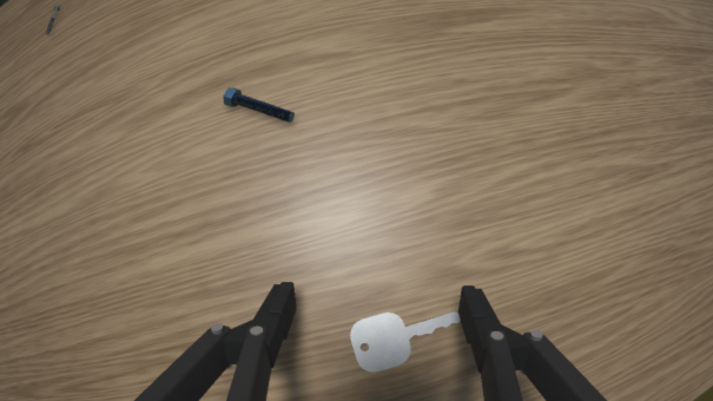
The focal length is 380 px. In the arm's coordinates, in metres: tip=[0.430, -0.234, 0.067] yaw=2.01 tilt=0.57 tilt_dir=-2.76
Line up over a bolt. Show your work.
Bolt: at (256, 105)
Spot straight below the gripper: (376, 297)
Error right in the picture ~ -0.063 m
Error up in the picture ~ 0.094 m
Picture right, in the arm's axes = (cos(yaw), sin(yaw)) = (cos(2.01), sin(2.01)) = (-0.425, 0.905)
Picture up, in the arm's axes = (-sin(yaw), cos(yaw)) = (-0.905, -0.425)
Move = error right * picture right + error up * picture up = -0.063 * (-0.425, 0.905) + 0.094 * (-0.905, -0.425) = (-0.058, -0.097) m
New position = tip + move = (0.430, -0.234) + (-0.058, -0.097) = (0.372, -0.331) m
Distance to move = sqrt((-0.058)**2 + (-0.097)**2) = 0.113 m
Lined up already (within 0.02 m)? 0.113 >= 0.02, so no
